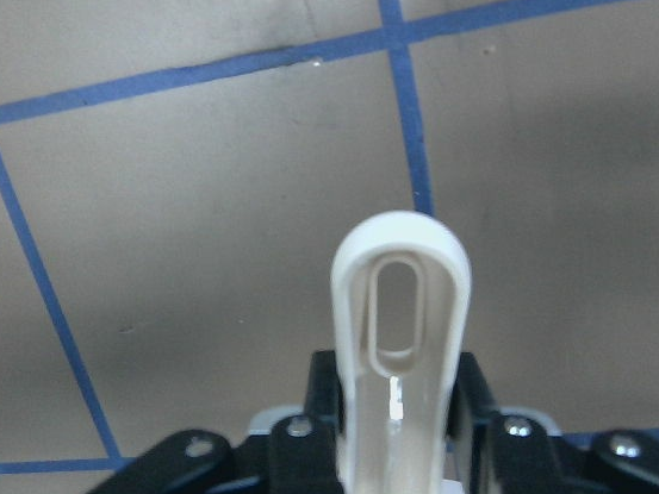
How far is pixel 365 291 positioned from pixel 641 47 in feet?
0.651

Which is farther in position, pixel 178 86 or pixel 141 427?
pixel 141 427

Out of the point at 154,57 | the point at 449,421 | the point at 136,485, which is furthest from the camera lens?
the point at 154,57

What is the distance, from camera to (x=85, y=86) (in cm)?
30.1

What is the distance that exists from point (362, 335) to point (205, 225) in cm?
18.7

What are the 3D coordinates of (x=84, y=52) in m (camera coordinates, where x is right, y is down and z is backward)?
(-0.129, -0.102, -0.296)

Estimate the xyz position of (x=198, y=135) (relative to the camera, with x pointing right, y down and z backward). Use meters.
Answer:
(-0.070, -0.060, -0.298)

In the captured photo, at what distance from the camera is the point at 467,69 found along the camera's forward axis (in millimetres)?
262

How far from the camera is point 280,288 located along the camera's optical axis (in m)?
0.316

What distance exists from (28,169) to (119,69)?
0.274 feet

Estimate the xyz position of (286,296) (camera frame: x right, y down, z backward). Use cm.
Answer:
(-2.4, 2.9, -31.6)

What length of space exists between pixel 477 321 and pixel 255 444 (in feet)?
0.699

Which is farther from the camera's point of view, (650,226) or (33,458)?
(33,458)

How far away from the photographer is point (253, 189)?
0.301m

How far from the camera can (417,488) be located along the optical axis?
16.1 centimetres

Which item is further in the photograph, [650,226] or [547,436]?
[650,226]

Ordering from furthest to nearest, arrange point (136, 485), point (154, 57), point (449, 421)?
point (154, 57)
point (449, 421)
point (136, 485)

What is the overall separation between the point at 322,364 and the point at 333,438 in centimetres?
3.1

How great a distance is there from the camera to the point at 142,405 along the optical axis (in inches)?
14.15

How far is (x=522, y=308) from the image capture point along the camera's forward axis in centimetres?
29.4

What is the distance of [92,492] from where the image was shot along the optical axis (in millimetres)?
90

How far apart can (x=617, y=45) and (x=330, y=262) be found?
0.175 metres

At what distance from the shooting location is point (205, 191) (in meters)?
0.307
